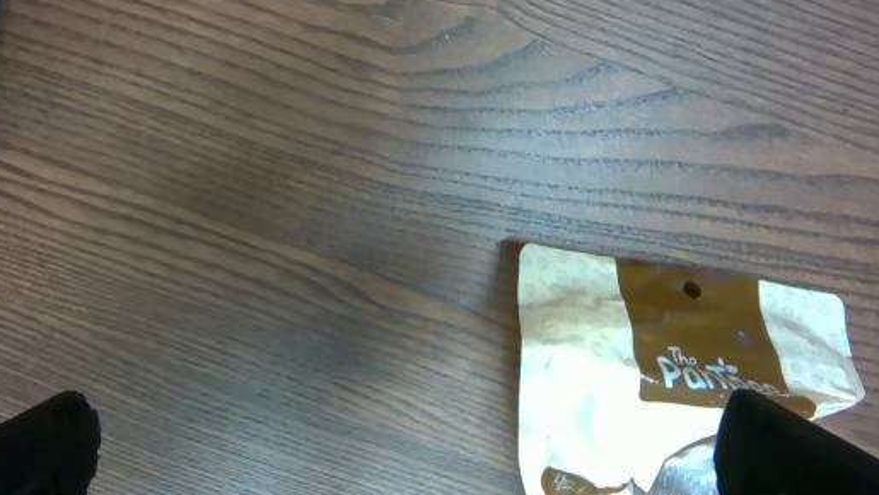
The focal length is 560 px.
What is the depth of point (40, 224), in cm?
25.7
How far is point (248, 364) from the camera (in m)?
0.263
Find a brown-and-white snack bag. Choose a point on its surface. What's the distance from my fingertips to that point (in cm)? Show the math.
Where the fingertips would meet: pixel (386, 425), depth ≈ 9.5 cm
Brown-and-white snack bag: pixel (652, 337), depth ≈ 24.1 cm
Ahead = object depth - fingertip depth = 24.1 - 9.5 = 14.6 cm
Right of the fingertips ≈ 11.5 cm
Down from the fingertips ≈ 1.4 cm
Distance = √(ahead² + right² + down²) = √(14.6² + 11.5² + 1.4²) = 18.6 cm
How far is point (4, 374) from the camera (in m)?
0.265
